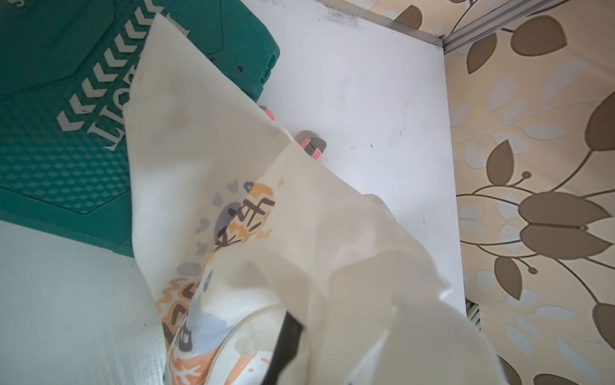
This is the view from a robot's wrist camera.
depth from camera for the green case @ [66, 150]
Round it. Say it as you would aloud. fifteen centimetres
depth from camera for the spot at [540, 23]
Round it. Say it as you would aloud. forty-seven centimetres
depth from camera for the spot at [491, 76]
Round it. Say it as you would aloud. fifty-five centimetres
